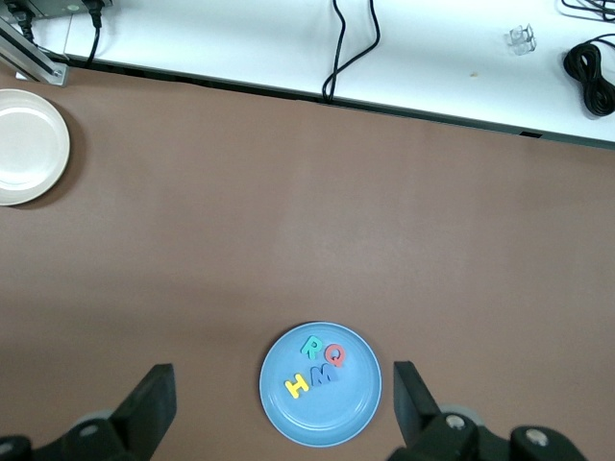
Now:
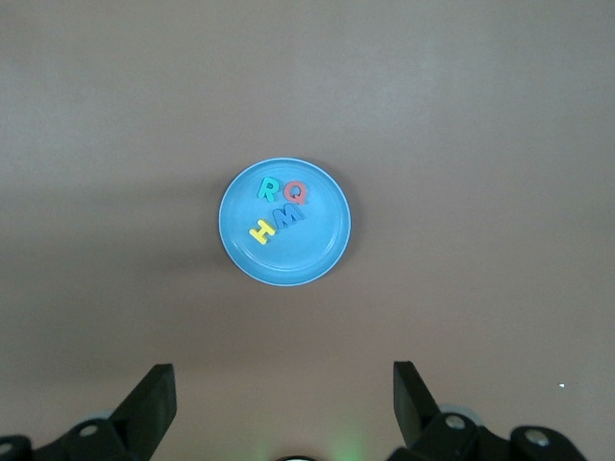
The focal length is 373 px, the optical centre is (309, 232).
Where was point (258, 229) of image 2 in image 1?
[293, 382]
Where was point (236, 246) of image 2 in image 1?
[270, 395]
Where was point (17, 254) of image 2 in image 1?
[52, 359]
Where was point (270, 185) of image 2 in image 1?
[314, 344]
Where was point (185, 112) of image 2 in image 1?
[256, 267]
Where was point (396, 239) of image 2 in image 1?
hidden
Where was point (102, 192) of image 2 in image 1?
[159, 318]
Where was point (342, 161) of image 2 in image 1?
[380, 335]
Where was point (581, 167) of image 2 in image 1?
[579, 380]
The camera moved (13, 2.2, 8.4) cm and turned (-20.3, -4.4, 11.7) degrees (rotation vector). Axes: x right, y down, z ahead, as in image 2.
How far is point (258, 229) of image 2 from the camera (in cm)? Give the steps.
Match in image 1: (293, 382)
Lens distortion: small
Without the rotation = (293, 382) rotated by (20.3, 4.4, -11.7) degrees = (338, 241)
Shift in x = 338 − 258 = 80 px
Pixels from centre = 338 − 309 = 29 px
Depth = (focal length × move right − pixels from centre × move ahead) ÷ shift = (373 × 13 − 29 × 8.4) ÷ 80 = (4849 − 243.6) ÷ 80 = 4605.4 ÷ 80 = 57.6 cm
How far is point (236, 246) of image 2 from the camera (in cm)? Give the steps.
Match in image 1: (270, 395)
Lens distortion: small
Without the rotation = (270, 395) rotated by (20.3, 4.4, -11.7) degrees = (319, 255)
Shift in x = 319 − 236 = 83 px
Pixels from centre = 319 − 309 = 10 px
Depth = (focal length × move right − pixels from centre × move ahead) ÷ shift = (373 × 13 − 10 × 8.4) ÷ 83 = (4849 − 84) ÷ 83 = 4765 ÷ 83 = 57.4 cm
